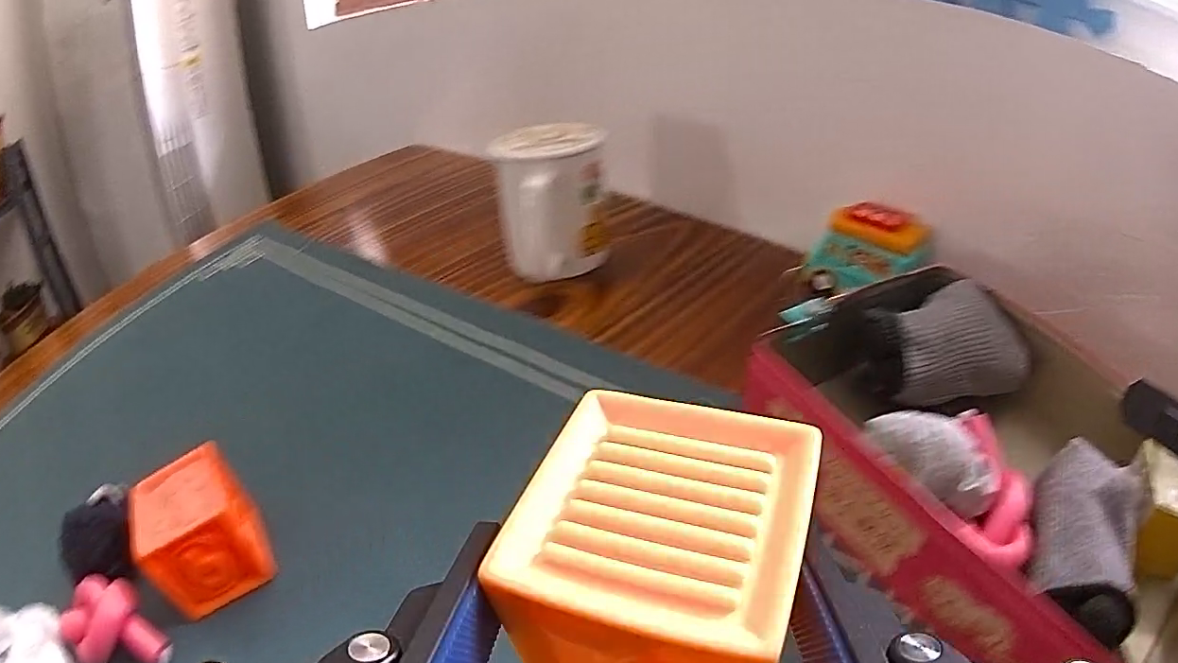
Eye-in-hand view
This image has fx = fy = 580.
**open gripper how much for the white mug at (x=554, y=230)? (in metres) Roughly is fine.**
0.08 meters

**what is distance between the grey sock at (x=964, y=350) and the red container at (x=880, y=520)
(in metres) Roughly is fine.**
0.13 meters

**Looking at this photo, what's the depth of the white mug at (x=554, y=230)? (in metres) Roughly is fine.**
0.39 meters

